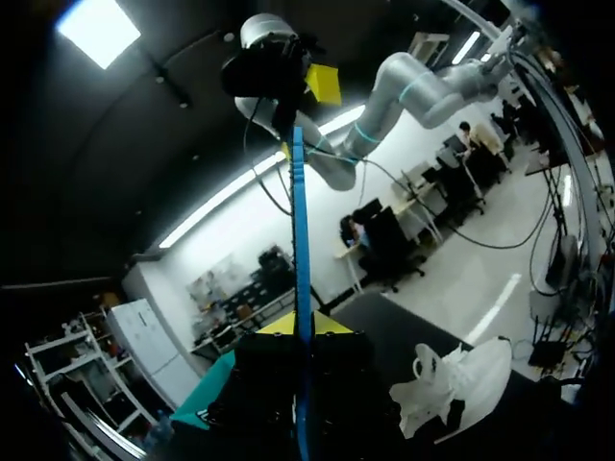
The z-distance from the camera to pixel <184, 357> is 2.5m.
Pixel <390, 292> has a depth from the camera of 2.3m.
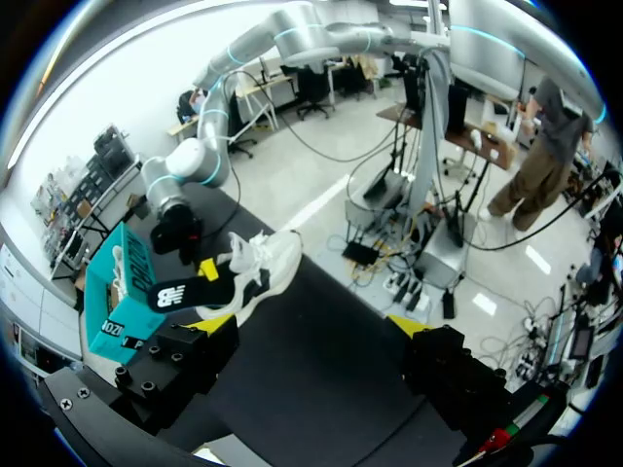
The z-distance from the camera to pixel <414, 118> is 0.9m.
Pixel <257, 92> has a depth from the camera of 2.7m.
